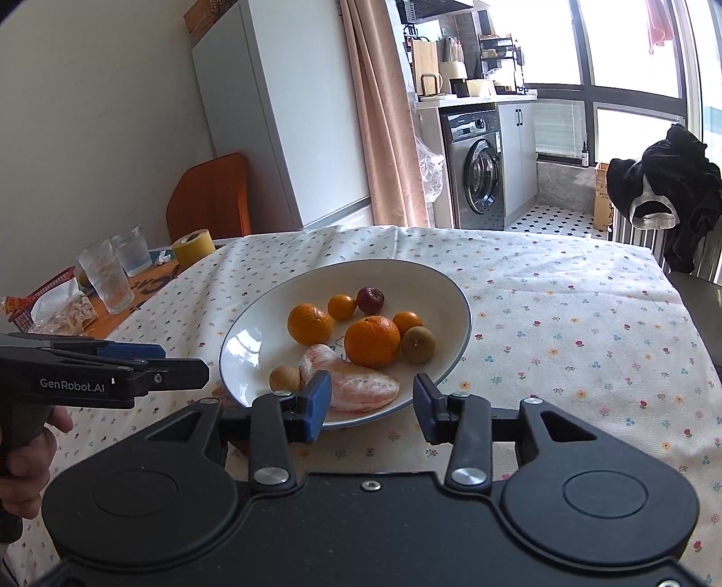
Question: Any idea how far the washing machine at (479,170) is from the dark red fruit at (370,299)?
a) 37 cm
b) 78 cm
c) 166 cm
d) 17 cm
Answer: c)

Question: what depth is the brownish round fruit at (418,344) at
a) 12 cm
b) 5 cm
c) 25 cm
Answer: c)

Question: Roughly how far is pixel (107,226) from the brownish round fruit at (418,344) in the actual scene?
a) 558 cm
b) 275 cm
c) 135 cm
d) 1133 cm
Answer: c)

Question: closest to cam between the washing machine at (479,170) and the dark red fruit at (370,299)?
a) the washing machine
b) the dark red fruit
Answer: b)

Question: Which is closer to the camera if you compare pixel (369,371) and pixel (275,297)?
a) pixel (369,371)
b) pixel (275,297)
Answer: a)

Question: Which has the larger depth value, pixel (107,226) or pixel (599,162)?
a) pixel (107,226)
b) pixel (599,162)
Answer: b)

